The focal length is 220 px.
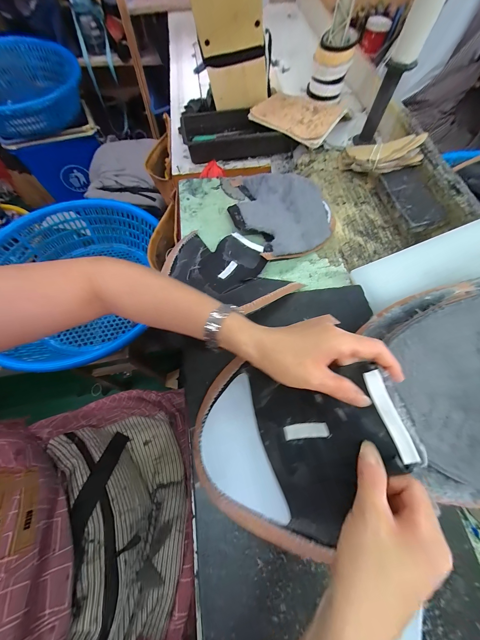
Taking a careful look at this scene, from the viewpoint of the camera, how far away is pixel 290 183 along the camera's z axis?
481 millimetres

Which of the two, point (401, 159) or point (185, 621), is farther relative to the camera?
point (401, 159)

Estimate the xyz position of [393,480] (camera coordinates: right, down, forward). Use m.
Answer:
(0.129, 0.135, 0.188)

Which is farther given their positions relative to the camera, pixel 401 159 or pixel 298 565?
pixel 401 159

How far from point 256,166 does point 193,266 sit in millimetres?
347

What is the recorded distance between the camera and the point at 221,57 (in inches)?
19.37

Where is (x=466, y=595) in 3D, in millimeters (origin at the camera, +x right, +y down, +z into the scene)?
(237, 289, 236)

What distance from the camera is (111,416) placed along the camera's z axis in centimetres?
41.0

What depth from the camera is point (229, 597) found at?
0.760 feet

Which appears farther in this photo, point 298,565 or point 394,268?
point 394,268

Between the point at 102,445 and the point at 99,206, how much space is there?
0.74 meters

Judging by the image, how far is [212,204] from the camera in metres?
0.50

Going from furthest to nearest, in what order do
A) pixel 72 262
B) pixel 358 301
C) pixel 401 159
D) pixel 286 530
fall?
1. pixel 401 159
2. pixel 358 301
3. pixel 72 262
4. pixel 286 530

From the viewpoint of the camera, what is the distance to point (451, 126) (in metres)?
0.85

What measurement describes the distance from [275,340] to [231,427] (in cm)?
14.2

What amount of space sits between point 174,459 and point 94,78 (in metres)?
2.31

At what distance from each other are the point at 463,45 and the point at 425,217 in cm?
71.0

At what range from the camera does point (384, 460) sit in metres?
0.19

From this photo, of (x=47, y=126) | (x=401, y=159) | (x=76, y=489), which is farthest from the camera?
(x=47, y=126)

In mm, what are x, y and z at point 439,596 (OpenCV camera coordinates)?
(209, 290, 235)

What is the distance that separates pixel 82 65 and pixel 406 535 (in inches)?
94.75

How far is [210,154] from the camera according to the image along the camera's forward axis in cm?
54.3

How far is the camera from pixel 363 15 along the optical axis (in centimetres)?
114.2
